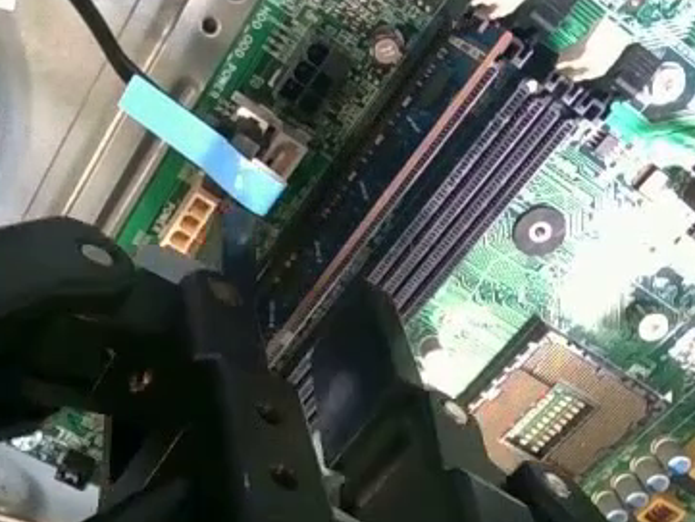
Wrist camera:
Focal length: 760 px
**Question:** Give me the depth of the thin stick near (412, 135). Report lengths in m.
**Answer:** 0.137 meters

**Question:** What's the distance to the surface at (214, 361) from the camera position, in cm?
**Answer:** 9.6 centimeters

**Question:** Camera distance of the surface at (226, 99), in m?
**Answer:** 0.160 meters

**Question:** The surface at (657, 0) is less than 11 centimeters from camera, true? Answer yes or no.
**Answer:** no

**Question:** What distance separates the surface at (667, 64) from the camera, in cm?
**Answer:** 16.4 centimeters

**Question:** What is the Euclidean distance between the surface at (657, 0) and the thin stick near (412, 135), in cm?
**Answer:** 6.2 centimeters

